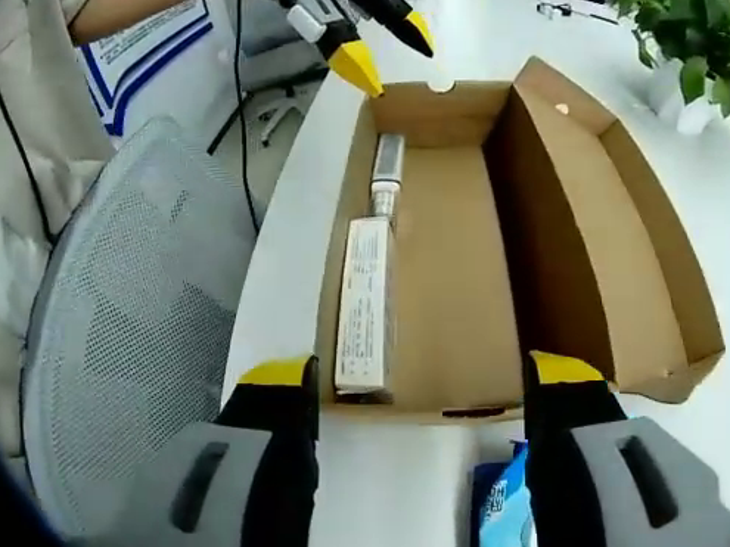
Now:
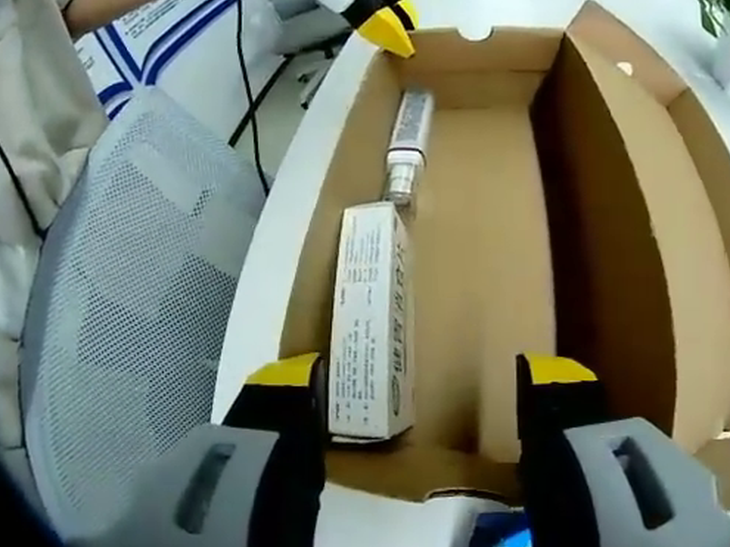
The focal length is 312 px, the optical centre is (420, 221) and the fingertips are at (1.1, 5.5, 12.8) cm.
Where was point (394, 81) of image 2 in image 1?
[374, 123]
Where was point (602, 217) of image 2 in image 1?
[542, 225]
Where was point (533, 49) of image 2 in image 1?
[486, 98]
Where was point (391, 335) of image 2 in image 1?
[385, 314]
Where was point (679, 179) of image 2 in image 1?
[604, 193]
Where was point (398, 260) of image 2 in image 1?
[389, 261]
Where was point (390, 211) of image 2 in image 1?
[385, 224]
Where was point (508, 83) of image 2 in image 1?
[465, 126]
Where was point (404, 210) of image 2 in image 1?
[391, 226]
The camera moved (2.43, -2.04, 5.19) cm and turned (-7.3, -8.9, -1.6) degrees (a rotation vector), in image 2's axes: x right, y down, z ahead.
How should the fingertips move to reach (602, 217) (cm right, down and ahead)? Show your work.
Same point in image 1: (542, 225)
Lens distortion: significant, but it mostly cancels in the depth
Corrected for the turn = (542, 225) rotated by (7.3, 8.9, 1.6) degrees = (603, 188)
Disparity in y = 188 - 217 = -29 px
Pixels from centre = 188 - 221 = -33 px
Depth = (focal length × move down - pixels from centre × move ahead) / disparity = (312 × (-2.04) - (-33) × 5.19) / (-29) = (-636.48 - (-171.27)) / (-29) = -465.21 / (-29) = 16.0 cm
Right of the camera ≈ 10.6 cm
Down from the camera ≈ -0.2 cm
From the fingertips = (right, down, depth) - fingertips = (10.6, -0.2, 16.0) - (1.1, 5.5, 12.8) = (9.5, -5.7, 3.2) cm
Between the fingers? no
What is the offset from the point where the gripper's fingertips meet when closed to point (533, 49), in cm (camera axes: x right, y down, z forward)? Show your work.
Same point in image 1: (486, 98)
Lens distortion: too large to triangulate
Estimated depth ≈ 21.6 cm
Right of the camera ≈ 9.3 cm
Down from the camera ≈ -14.2 cm
From the fingertips = (right, down, depth) - fingertips = (9.3, -14.2, 21.6) - (1.1, 5.5, 12.8) = (8.2, -19.7, 8.8) cm
Between the fingers? no
